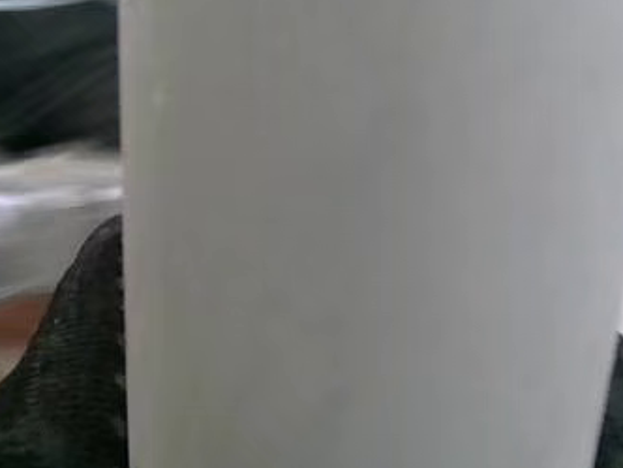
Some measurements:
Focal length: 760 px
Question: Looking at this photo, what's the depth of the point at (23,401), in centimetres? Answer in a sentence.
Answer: Looking through the camera, the point at (23,401) is about 6.0 cm away.

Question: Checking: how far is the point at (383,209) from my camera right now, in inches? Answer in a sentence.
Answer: From where the picture was taken, the point at (383,209) is about 2.1 in away.

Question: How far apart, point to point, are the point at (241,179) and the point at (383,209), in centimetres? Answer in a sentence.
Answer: In the real scene, the point at (241,179) and the point at (383,209) are separated by 1.0 cm, point to point.

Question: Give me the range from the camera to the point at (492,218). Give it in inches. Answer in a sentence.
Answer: The estimated depth of the point at (492,218) from the camera is 2.2 in.

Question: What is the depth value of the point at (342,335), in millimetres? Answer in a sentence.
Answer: The depth of the point at (342,335) is 55 mm.

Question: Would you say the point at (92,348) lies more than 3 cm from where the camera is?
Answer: yes

